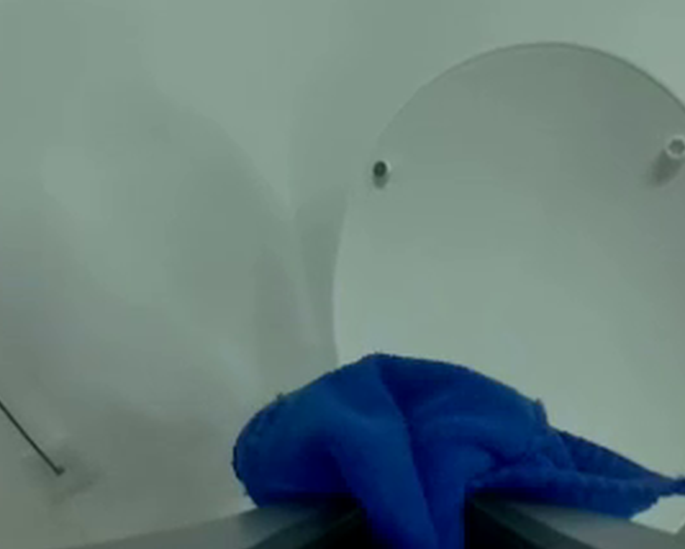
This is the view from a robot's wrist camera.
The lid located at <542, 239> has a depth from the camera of 10 inches.
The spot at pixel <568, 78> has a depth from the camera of 9 inches.
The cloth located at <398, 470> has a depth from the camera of 3 inches.
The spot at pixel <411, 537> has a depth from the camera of 3 inches.
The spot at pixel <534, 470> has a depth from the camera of 3 inches.
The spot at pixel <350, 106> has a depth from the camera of 27 inches.
